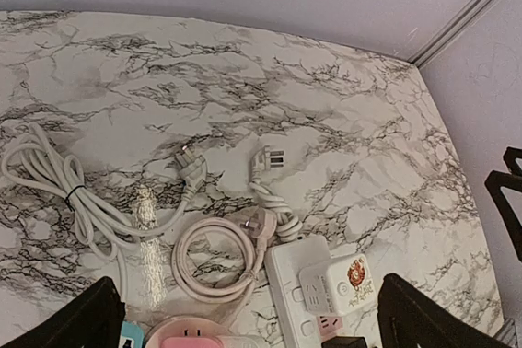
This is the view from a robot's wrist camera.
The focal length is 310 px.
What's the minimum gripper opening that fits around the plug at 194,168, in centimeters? 3.1
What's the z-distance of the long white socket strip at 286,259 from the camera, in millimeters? 329
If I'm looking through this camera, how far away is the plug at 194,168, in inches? 13.5
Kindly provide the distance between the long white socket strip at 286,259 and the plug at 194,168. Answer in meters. 0.145
